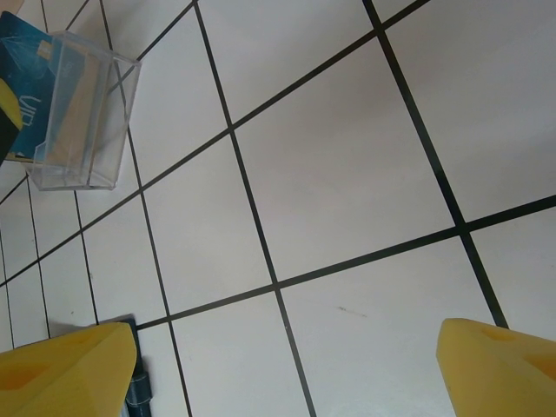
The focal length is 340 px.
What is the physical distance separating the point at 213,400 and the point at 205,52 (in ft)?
0.752

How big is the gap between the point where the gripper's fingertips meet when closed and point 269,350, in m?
0.112

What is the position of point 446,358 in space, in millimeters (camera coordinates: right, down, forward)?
(44, 38, 88)

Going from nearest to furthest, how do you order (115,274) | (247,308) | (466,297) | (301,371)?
(466,297) → (301,371) → (247,308) → (115,274)

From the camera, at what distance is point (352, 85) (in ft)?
0.557

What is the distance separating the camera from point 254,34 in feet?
0.672

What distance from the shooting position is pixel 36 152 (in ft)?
0.811

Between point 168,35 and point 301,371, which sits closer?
point 301,371

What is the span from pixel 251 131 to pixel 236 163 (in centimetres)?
2.2

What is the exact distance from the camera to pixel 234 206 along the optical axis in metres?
0.212

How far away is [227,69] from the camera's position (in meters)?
0.217

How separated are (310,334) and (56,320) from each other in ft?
0.977

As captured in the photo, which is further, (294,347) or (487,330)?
(294,347)

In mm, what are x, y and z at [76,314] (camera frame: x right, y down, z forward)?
(-190, 97, 323)

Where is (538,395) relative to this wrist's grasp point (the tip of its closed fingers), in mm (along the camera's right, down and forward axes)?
(43, -3, -35)

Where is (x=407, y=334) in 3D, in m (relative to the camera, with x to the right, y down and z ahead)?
(0.059, 0.055, 0.153)

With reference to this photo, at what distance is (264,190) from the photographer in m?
0.200

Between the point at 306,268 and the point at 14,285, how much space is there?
0.406 meters

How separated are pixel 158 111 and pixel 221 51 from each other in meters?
0.070

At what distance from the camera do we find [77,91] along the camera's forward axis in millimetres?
249

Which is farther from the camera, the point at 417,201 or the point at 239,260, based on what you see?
the point at 239,260

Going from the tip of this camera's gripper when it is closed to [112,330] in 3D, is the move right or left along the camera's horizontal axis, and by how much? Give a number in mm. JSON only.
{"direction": "left", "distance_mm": 43}

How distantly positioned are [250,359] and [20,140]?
0.218 m

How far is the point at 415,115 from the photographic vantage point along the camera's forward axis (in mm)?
153

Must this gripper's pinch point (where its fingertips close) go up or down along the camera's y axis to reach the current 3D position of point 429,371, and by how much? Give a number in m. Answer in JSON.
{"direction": "down", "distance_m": 0.035}

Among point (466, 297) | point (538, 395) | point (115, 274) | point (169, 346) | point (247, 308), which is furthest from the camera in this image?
point (115, 274)

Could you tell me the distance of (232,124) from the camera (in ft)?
0.703
